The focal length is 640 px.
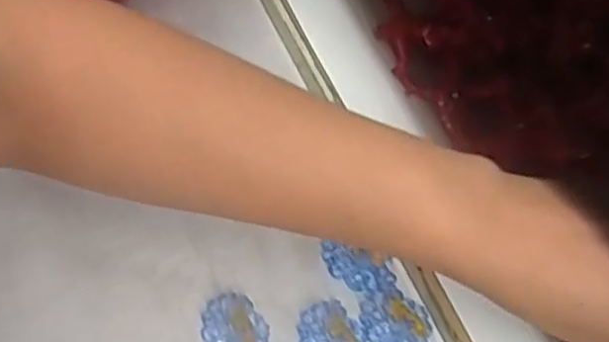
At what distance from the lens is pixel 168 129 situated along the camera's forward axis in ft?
0.804

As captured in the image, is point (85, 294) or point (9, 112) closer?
point (9, 112)

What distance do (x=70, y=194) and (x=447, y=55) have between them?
0.693 ft

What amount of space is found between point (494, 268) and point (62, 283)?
0.194 m

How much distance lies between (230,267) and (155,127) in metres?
0.108

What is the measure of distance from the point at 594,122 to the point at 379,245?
0.144 meters

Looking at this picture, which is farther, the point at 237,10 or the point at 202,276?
the point at 237,10

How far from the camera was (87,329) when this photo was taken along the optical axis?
11.73 inches

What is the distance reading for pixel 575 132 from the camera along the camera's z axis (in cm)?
34.5

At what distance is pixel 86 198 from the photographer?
0.322 m

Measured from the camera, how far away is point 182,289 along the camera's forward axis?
31.8cm

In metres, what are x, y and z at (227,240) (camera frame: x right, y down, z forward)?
(-0.041, 0.036, 0.330)

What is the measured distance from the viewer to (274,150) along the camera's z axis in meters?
0.251

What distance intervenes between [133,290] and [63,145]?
0.101 metres

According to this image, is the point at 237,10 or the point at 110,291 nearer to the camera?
the point at 110,291

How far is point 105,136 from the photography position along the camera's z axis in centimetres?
24.4

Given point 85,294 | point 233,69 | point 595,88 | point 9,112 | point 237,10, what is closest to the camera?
point 9,112

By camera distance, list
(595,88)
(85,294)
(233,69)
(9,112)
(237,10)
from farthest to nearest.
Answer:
(237,10) > (595,88) > (85,294) > (233,69) > (9,112)

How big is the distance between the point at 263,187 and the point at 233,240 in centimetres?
8.4

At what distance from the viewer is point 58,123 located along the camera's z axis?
0.770ft

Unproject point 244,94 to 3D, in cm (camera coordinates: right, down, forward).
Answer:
(-2.4, -3.0, 24.8)

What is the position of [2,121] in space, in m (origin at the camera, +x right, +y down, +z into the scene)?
(-0.115, -0.019, 0.225)

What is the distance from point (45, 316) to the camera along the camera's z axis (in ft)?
0.960
